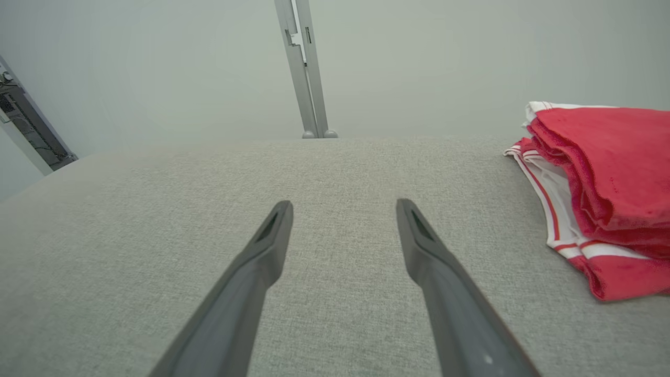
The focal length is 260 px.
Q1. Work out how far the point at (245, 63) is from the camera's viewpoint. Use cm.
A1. around 68.8 cm

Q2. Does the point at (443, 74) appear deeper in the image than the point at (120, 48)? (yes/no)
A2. no

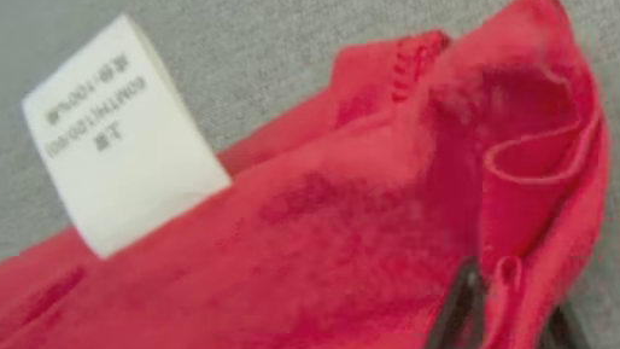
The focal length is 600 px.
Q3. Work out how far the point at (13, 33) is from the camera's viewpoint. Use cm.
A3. around 28.7 cm

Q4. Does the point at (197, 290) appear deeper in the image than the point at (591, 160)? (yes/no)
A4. yes

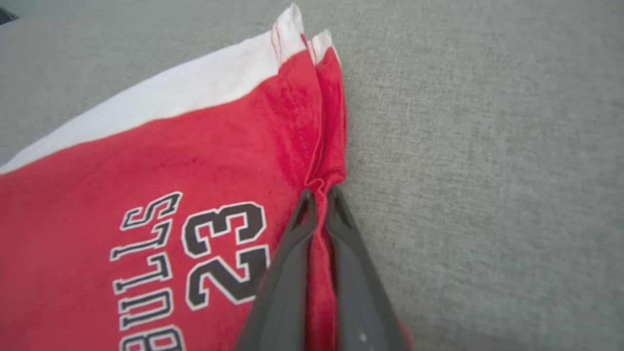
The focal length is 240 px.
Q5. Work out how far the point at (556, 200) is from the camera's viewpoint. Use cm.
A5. around 8.3 cm

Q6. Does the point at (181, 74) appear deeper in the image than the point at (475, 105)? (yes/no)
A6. yes

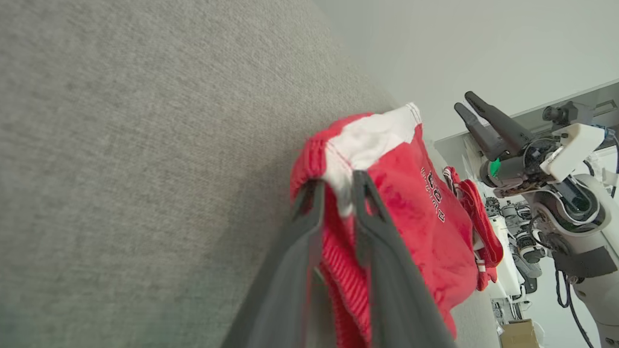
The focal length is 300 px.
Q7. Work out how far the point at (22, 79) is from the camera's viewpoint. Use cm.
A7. around 7.9 cm

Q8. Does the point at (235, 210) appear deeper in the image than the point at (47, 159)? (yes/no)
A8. yes

